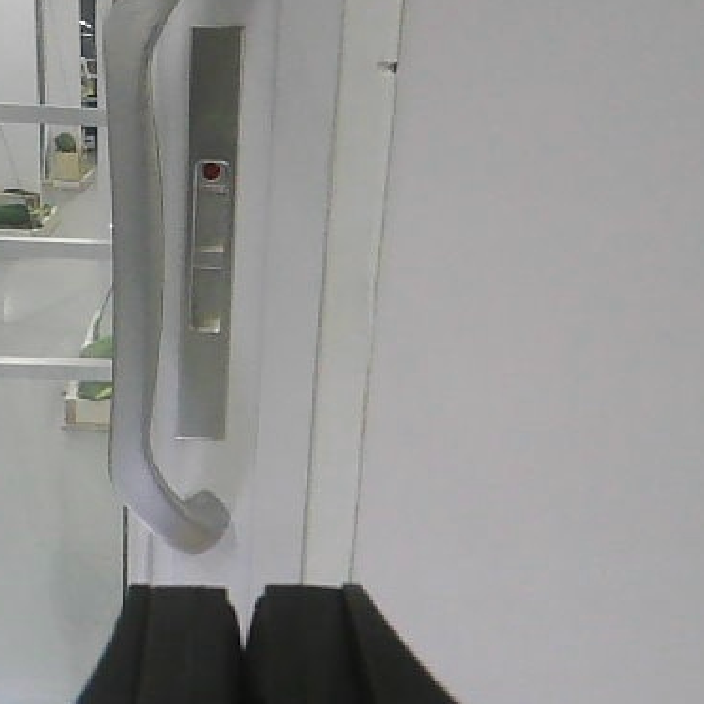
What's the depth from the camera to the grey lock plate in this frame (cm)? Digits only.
49.8
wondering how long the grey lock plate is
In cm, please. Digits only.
21.7
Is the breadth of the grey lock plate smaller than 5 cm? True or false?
true
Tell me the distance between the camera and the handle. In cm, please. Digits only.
43.9
